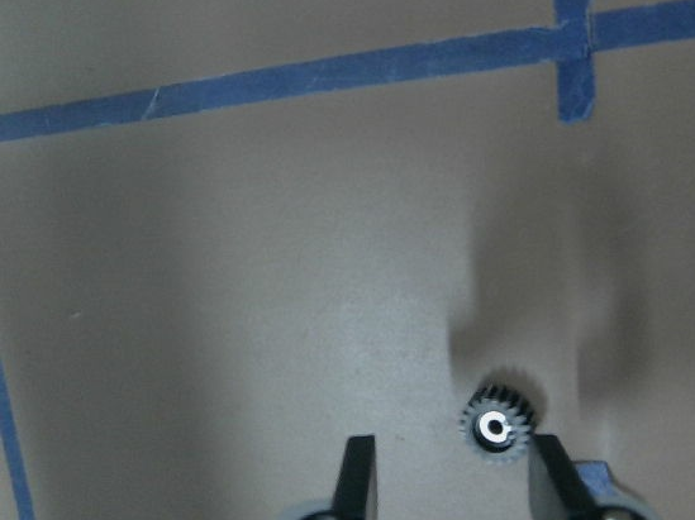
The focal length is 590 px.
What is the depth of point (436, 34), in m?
0.170
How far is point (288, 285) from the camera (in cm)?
19.9
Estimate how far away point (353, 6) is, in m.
0.175
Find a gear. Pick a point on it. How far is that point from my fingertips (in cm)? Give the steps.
Where the fingertips would meet: at (450, 470), depth ≈ 16.0 cm
Gear: at (496, 425), depth ≈ 18.3 cm
Ahead = object depth − fingertip depth = 18.3 − 16.0 = 2.3 cm
Right of the fingertips ≈ 1.6 cm
Down from the fingertips ≈ -0.5 cm
Total distance = √(ahead² + right² + down²) = √(2.3² + 1.6² + (-0.5)²) = 2.8 cm
